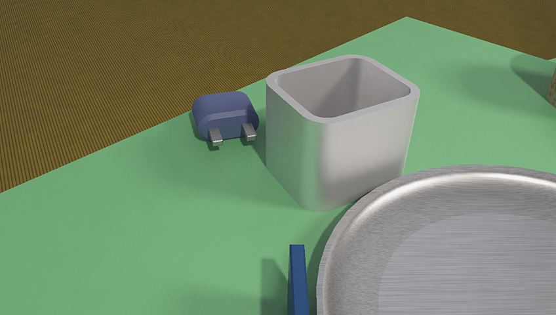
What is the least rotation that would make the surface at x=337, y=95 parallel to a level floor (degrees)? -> 90 deg
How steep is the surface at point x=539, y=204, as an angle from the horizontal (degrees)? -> 15 deg
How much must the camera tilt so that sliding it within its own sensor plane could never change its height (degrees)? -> 54 deg
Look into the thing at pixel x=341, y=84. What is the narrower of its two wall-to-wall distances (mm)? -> 53 mm
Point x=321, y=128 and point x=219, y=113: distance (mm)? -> 96 mm
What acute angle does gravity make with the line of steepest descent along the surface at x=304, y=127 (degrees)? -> 0 deg
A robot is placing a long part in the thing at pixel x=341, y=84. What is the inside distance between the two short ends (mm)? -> 63 mm
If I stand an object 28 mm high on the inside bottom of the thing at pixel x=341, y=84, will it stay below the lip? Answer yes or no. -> yes
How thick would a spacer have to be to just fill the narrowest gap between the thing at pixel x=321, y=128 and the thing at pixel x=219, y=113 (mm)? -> 10 mm
